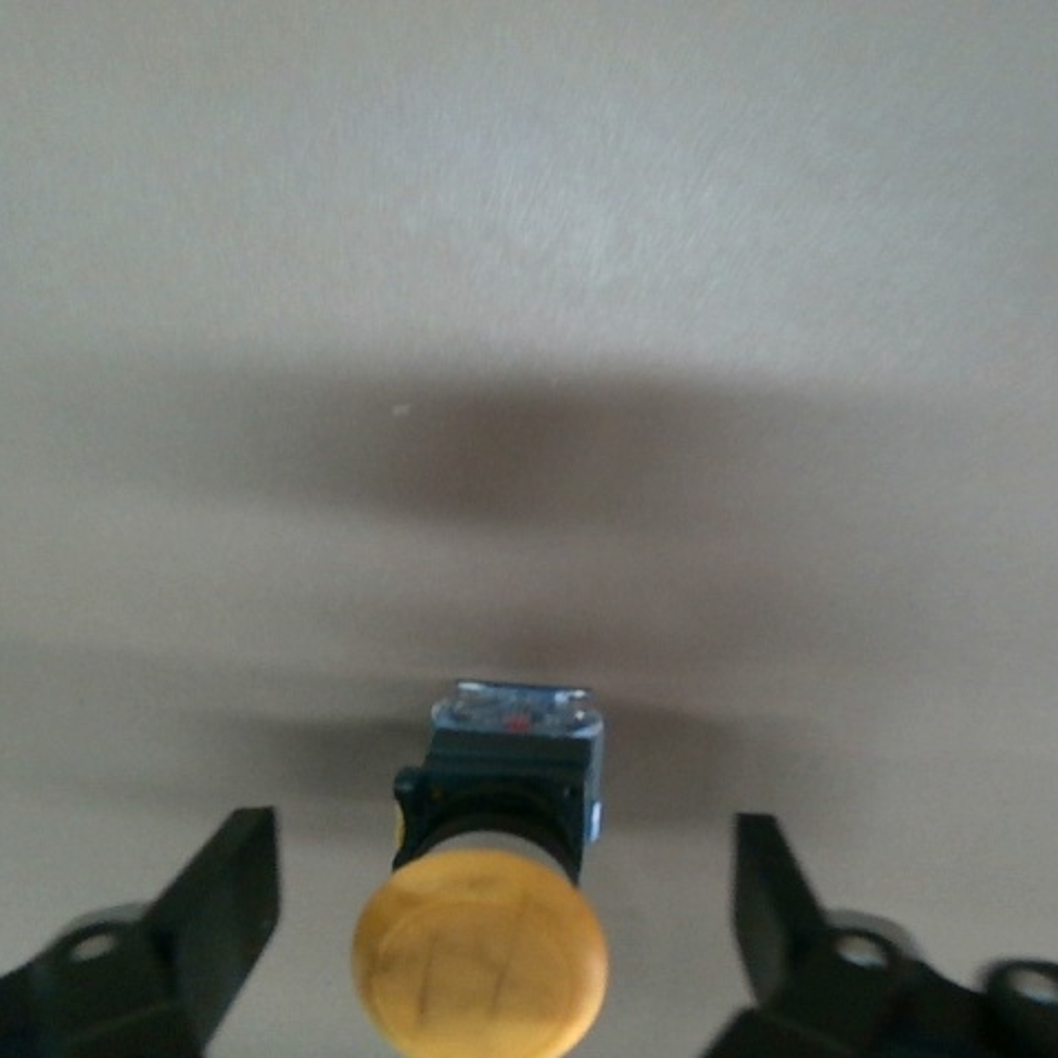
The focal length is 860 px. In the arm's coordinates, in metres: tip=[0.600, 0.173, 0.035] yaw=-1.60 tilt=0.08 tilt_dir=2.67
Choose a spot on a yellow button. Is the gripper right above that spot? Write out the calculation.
Yellow button: pixel (479, 946)
Going straight down, the gripper lands at: (513, 842)
Error right in the picture ~ -0.001 m
Error up in the picture ~ 0.008 m (measured parallel to the ground, though from here the point appears below the landing spot)
Picture right, in the arm's axes = (cos(yaw), sin(yaw)) = (cos(-1.60), sin(-1.60)) = (-0.029, -1.000)
Picture up, in the arm's axes = (-sin(yaw), cos(yaw)) = (1.000, -0.029)
Move = error right * picture right + error up * picture up = -0.001 * (-0.029, -1.000) + 0.008 * (1.000, -0.029) = (0.008, 0.001) m
Target = tip + move = (0.600, 0.173) + (0.008, 0.001) = (0.608, 0.174) m
Length of the move = sqrt(0.008**2 + 0.001**2) = 0.008 m
Lined up (within 0.02 m)? 0.008 < 0.02, so yes
